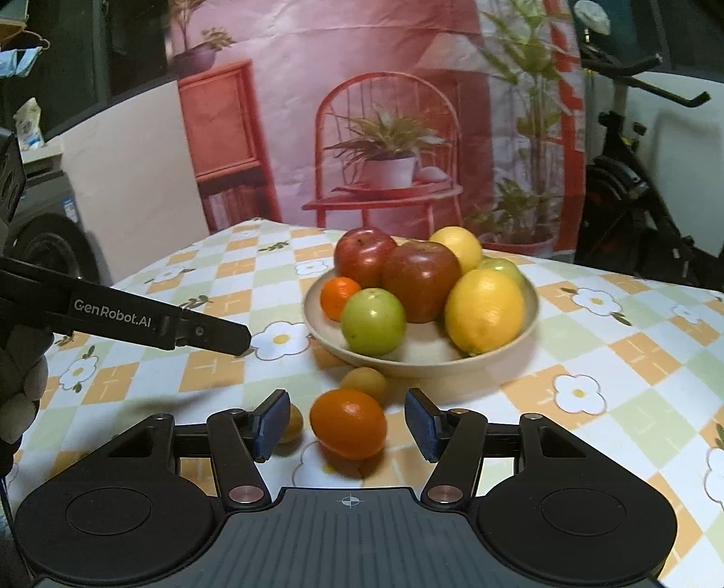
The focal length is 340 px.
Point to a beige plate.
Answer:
(426,362)

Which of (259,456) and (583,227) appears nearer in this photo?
(259,456)

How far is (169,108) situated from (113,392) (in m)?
1.13

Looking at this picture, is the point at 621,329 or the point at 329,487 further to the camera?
the point at 621,329

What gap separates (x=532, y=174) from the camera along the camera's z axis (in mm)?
893

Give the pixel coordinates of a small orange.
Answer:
[337,296]

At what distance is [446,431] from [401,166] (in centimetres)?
89.3

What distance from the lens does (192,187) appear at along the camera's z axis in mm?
1068

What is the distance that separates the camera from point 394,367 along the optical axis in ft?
0.65

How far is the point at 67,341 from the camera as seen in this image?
33.2cm

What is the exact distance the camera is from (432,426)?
9.5cm

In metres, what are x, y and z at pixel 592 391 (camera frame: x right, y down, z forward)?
(0.163, 0.050, 0.177)

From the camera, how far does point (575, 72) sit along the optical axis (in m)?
0.70

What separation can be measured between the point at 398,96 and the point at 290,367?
0.82 m

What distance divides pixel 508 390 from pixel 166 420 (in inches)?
7.62

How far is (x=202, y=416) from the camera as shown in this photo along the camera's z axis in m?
0.21

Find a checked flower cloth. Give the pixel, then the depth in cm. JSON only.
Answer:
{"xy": [634, 353], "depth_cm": 19.5}

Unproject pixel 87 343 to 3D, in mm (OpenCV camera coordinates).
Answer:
(-313, 33, 319)

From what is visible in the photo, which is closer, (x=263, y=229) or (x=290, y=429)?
(x=290, y=429)

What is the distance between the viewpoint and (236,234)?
603 mm
